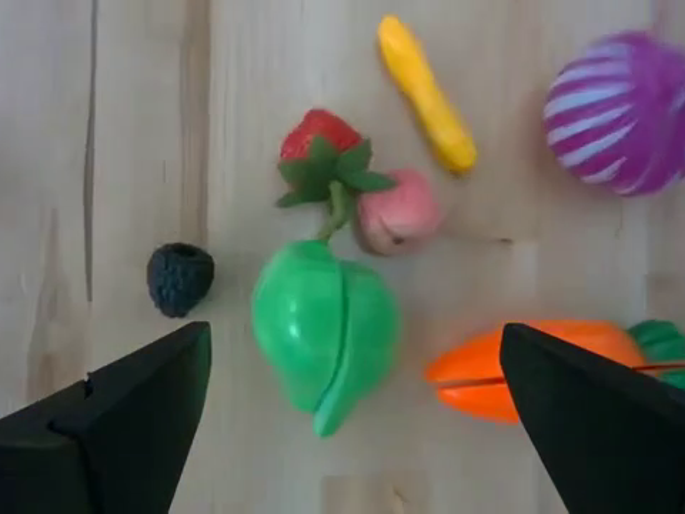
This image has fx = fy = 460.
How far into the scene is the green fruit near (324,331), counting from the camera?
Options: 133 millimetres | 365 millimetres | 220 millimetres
133 millimetres
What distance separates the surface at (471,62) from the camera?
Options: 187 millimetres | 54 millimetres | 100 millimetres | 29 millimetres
187 millimetres
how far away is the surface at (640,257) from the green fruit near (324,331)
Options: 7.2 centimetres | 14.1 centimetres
14.1 centimetres
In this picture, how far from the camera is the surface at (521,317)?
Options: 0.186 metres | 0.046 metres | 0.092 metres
0.186 metres
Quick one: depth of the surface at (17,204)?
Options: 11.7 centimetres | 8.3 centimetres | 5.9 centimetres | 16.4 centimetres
16.4 centimetres
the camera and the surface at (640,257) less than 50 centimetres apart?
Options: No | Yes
Yes
